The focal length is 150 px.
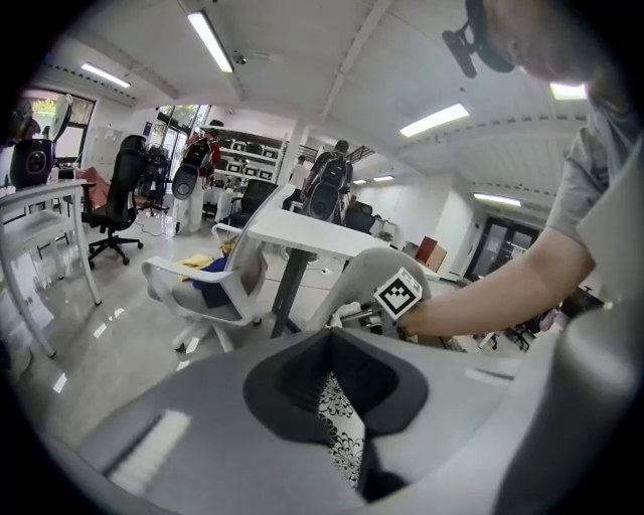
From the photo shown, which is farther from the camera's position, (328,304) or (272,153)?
(272,153)

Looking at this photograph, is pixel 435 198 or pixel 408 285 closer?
pixel 408 285

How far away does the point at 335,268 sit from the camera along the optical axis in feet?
7.605

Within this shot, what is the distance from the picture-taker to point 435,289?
2879 mm

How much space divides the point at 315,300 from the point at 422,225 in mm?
3647

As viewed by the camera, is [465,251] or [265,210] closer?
[265,210]

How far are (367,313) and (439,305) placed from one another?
0.143 meters

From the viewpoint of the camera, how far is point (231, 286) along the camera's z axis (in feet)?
1.483

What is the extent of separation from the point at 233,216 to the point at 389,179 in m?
5.509

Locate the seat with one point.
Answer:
(185, 296)

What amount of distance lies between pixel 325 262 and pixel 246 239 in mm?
2015

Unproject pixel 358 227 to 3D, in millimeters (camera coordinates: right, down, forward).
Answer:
(542, -461, 2405)

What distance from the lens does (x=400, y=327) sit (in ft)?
0.889

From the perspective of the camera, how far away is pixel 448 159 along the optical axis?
8.026 feet

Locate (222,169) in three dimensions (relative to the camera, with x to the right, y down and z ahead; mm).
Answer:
(-2051, -1736, 2438)

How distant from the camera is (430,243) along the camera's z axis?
3.142 metres

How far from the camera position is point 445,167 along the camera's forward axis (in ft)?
9.191

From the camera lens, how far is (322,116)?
8.216 feet
